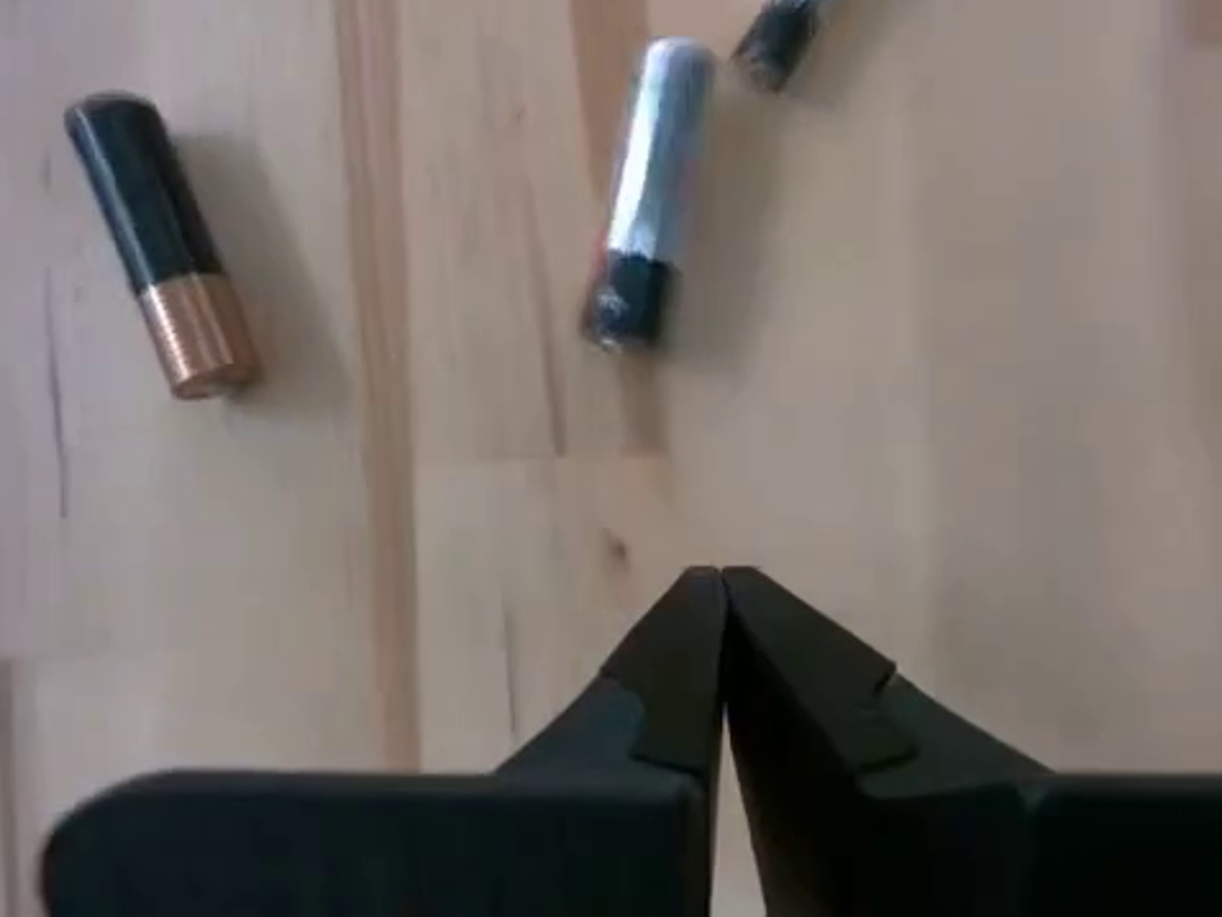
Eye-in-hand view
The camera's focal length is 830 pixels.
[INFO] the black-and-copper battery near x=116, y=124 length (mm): 48
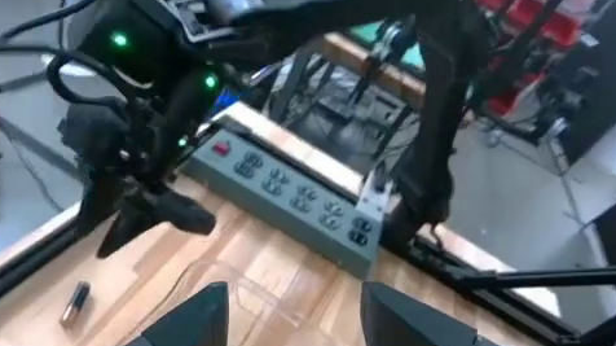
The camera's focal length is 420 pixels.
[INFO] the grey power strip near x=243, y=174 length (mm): 316
